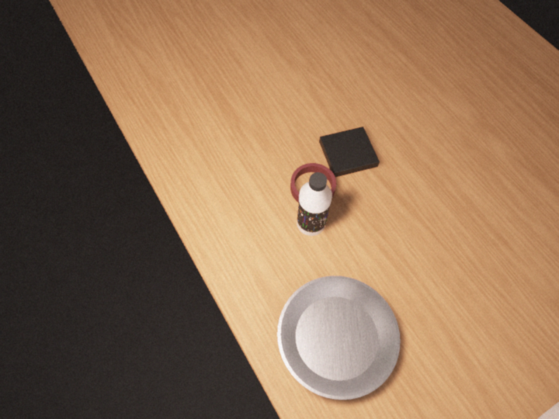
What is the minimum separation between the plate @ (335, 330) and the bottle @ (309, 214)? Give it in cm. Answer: 9.4
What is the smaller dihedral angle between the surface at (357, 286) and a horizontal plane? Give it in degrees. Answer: 43
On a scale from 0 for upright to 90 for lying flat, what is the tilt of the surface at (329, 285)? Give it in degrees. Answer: 48
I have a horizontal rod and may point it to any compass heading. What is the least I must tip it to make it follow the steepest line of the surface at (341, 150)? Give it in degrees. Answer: 0
